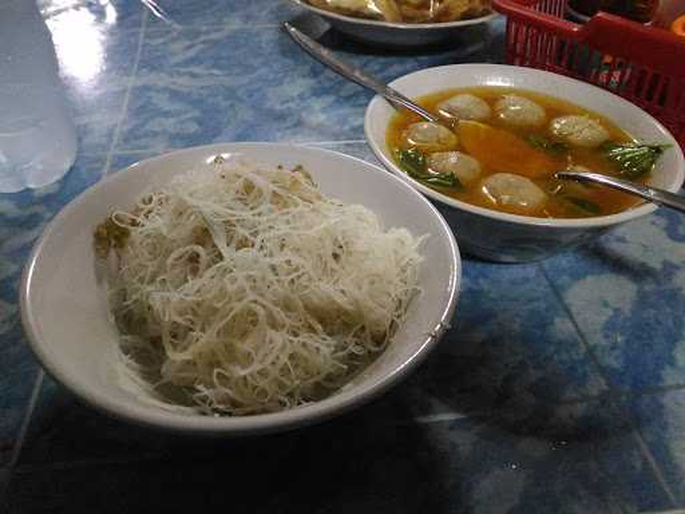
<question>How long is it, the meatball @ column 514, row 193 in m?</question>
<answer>0.034 m</answer>
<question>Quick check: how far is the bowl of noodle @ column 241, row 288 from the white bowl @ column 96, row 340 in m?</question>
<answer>0.062 m</answer>
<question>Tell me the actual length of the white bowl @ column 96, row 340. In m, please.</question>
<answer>0.177 m</answer>
